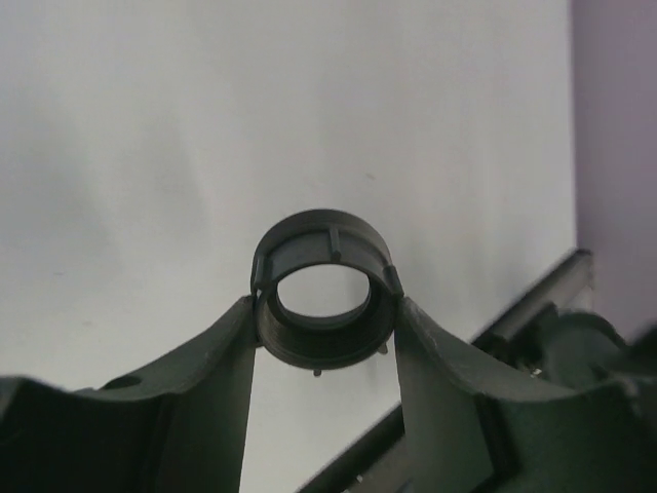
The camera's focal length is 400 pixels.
From where the picture was taken, point (281,347) is about 0.154 m away.
In the depth comparison of point (363,454) and point (47,26), the closer one is point (47,26).
The distance separating point (460,405) and point (526,117) is roughly 0.617 m.
From the lens, point (353,400) is about 0.390 m away.
Point (66,375) is at a depth of 0.228 m.
From the camera's viewpoint, the farther of point (526,117) and point (460,405) is point (526,117).
